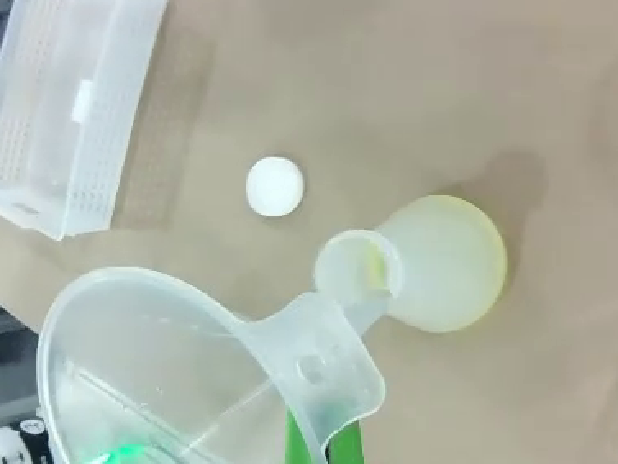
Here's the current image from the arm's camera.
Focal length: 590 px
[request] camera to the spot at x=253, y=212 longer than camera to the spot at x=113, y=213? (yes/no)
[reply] No
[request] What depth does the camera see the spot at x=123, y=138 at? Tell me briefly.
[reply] Close to 62.3 cm.
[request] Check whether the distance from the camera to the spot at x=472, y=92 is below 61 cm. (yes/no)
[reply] Yes
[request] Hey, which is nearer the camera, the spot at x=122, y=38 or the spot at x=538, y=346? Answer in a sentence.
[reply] The spot at x=538, y=346 is nearer.
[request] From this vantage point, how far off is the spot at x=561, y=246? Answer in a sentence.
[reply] It's 41.5 cm away.
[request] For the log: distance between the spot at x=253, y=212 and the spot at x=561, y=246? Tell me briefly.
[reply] Straight line: 27.5 cm.
